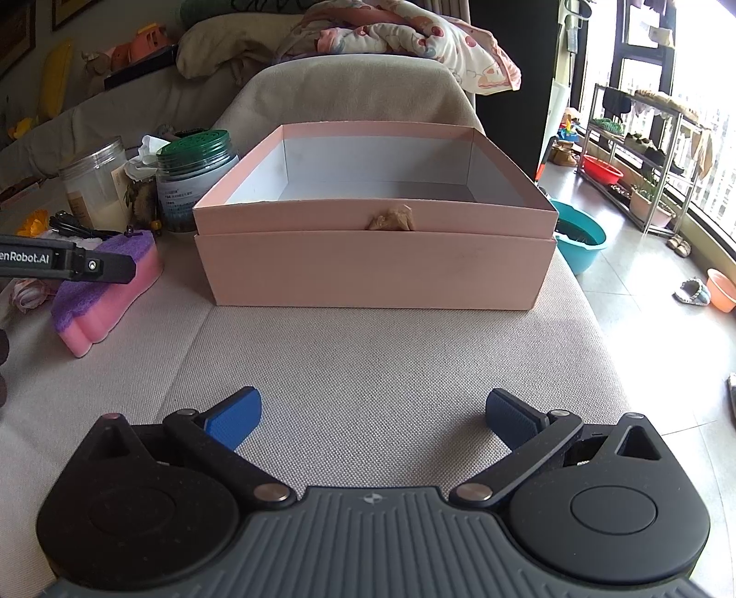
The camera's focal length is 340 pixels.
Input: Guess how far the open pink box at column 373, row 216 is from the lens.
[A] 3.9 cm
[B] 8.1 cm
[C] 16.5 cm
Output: [C]
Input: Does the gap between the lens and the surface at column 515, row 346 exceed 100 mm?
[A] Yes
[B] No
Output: [A]
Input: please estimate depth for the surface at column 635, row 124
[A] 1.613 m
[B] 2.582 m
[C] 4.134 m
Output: [A]
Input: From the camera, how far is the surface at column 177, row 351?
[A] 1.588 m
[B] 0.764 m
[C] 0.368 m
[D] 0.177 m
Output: [D]
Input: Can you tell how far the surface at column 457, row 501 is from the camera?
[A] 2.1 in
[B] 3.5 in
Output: [A]
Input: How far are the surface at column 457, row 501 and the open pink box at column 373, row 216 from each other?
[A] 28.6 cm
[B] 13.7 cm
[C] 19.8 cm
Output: [B]
